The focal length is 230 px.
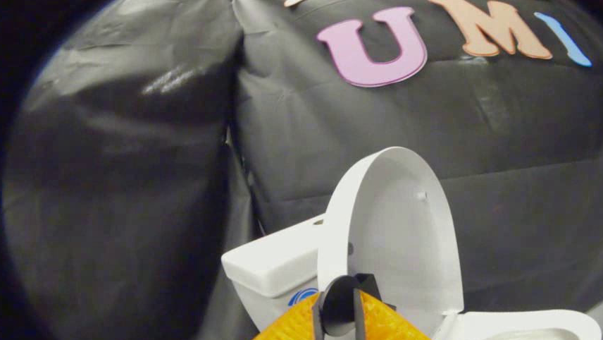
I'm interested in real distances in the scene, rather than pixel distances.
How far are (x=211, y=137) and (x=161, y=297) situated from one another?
1.434ft

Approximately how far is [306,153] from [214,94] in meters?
0.34

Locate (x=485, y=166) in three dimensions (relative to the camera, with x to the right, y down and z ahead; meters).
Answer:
(0.446, -0.032, 0.442)

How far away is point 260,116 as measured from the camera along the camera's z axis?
710 millimetres

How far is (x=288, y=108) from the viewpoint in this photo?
0.68m

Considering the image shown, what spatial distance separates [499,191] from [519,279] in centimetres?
33.3

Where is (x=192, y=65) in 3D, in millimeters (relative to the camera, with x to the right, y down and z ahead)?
(-307, -332, 514)

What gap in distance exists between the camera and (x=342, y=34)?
58.6 cm

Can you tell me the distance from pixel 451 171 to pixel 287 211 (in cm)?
48.5

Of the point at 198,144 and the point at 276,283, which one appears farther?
the point at 198,144

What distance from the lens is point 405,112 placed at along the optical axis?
0.54 metres

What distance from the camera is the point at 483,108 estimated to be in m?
0.43

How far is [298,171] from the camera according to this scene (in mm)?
675

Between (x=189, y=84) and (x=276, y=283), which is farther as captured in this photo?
(x=189, y=84)

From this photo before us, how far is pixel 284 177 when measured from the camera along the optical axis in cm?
69.3

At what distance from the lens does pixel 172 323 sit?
31.2 centimetres

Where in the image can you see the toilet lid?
[393,232]

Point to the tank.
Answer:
(273, 264)

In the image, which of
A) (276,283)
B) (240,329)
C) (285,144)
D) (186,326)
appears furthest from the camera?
(285,144)
